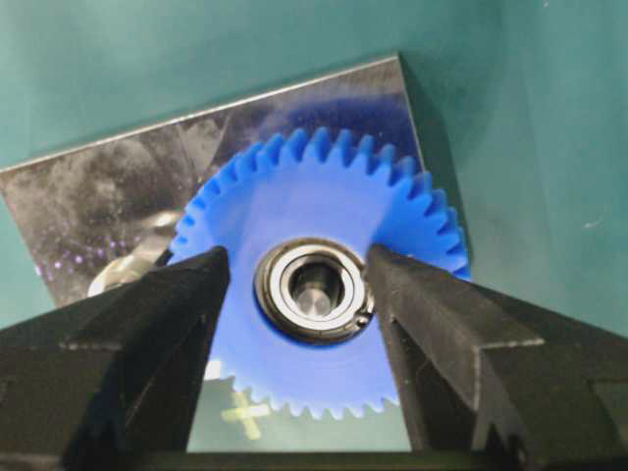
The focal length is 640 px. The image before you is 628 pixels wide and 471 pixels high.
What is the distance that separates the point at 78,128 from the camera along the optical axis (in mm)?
245

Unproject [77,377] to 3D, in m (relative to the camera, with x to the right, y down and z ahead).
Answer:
(-0.030, 0.017, 0.082)

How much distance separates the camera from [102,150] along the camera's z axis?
0.731 feet

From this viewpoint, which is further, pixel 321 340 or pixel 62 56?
pixel 62 56

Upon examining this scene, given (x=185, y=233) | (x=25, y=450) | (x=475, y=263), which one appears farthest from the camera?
(x=475, y=263)

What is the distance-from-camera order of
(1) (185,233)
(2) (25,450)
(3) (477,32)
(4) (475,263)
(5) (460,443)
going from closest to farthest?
(2) (25,450), (5) (460,443), (1) (185,233), (3) (477,32), (4) (475,263)

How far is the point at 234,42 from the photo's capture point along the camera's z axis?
0.740 ft

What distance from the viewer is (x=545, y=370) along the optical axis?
8.3 cm

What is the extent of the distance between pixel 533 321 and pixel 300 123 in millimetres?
131

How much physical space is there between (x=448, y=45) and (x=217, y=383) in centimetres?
17.0

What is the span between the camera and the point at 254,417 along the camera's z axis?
288 millimetres

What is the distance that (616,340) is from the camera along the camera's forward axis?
0.092 metres

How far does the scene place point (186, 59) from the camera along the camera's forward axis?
0.230 m

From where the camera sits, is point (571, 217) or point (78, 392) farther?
point (571, 217)

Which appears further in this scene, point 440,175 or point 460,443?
point 440,175

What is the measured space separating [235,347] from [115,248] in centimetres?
7.6

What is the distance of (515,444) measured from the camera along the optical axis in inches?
3.09

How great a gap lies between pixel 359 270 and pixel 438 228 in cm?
2.5

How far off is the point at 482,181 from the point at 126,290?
0.156 m

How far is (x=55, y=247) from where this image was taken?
0.239 metres

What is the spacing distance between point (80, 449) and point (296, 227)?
99 millimetres

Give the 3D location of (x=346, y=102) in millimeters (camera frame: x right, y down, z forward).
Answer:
(12, -47, 209)

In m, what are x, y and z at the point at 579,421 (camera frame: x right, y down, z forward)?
(0.033, 0.021, 0.077)
